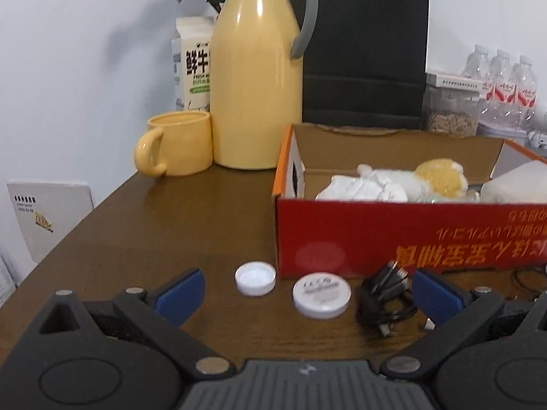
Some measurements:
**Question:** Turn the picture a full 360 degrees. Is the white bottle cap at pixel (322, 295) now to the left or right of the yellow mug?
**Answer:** right

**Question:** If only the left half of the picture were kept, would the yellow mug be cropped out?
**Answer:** no

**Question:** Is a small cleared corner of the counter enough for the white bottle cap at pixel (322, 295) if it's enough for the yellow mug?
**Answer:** yes

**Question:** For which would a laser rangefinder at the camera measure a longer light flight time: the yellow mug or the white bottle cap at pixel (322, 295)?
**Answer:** the yellow mug

